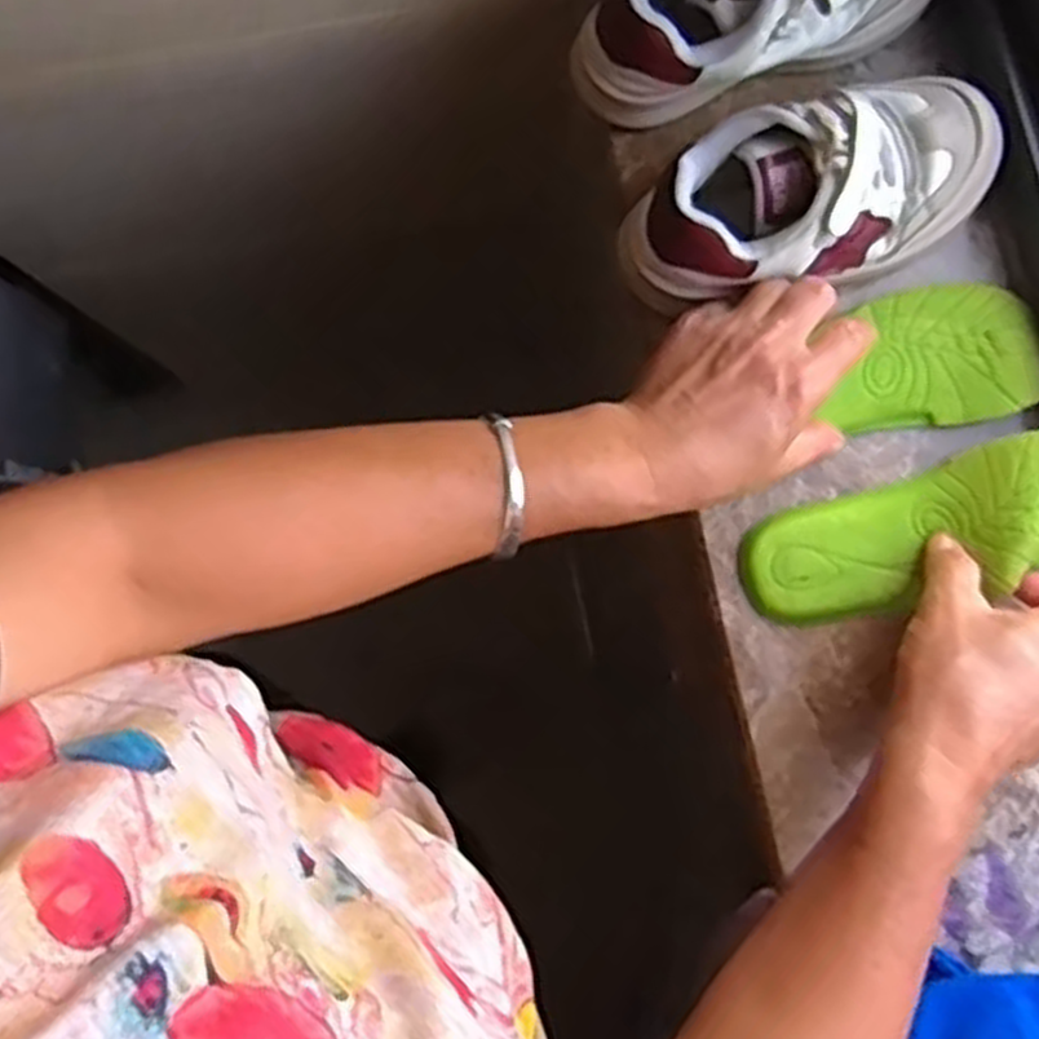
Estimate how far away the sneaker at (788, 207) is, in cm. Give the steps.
Opposite edges: (618, 236), (1003, 154)
Physical size parallel to the image plane ~ 19.3 cm
Size in pixels = sqrt((1003 - 618)**2 + (236 - 154)**2) = 394 px
Focal length ~ 1010 px
Depth = focal length * physical size / size in pixels = 1010 * 19.3 / 394 = 49.5 cm
